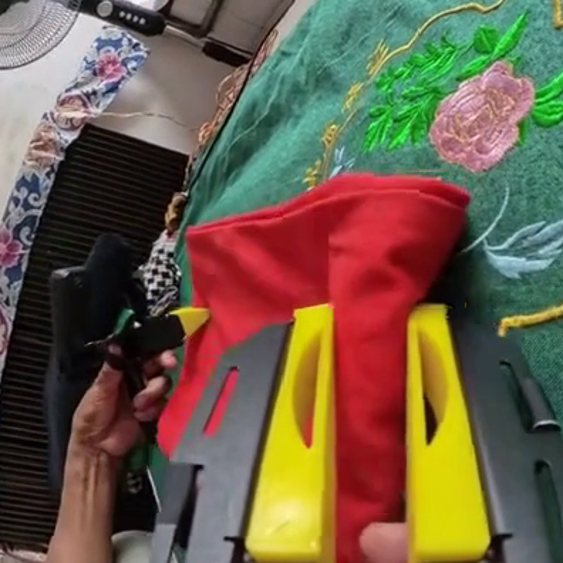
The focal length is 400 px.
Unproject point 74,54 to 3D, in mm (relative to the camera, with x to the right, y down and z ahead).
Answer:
(-879, -910, 1433)

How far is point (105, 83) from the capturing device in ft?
4.79

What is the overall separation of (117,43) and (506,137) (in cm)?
178.4

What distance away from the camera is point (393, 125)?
0.913ft

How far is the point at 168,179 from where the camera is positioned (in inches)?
59.02

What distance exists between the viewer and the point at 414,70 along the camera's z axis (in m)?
0.27

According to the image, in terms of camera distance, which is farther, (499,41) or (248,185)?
(248,185)

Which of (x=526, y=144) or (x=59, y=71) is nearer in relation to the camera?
(x=526, y=144)

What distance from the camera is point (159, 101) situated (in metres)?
1.56

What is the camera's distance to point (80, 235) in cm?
135.8

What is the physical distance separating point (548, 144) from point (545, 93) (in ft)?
0.10

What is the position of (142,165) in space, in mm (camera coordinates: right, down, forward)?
(-529, -431, 1474)

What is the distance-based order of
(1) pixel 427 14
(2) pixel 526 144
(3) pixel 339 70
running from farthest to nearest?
(3) pixel 339 70 > (1) pixel 427 14 > (2) pixel 526 144

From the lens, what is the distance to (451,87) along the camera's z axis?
0.23 m

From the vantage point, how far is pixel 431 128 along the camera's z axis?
0.775 ft

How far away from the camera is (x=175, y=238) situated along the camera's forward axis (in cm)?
121.3

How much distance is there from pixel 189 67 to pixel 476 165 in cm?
174.2

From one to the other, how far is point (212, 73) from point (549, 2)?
1.73 m

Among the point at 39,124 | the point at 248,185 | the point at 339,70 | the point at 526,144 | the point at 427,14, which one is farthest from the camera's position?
the point at 39,124

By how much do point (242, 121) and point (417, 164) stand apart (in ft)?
1.86

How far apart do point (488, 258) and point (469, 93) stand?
11.2 cm

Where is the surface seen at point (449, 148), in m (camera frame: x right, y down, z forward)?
(0.095, -0.080, 0.215)

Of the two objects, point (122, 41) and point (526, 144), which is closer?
point (526, 144)
